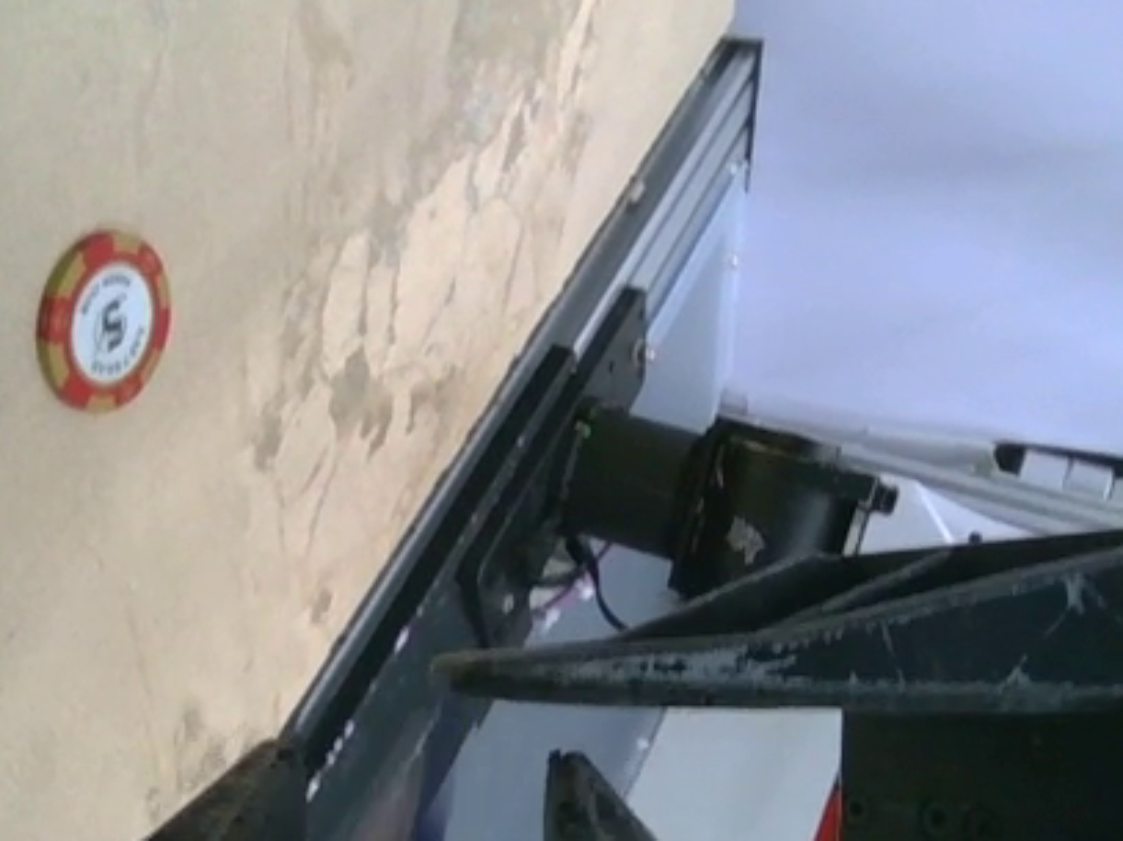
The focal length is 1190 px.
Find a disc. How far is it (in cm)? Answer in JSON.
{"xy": [106, 288], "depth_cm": 25.5}
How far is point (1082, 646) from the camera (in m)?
0.131
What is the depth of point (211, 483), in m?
0.321
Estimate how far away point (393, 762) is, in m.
0.493
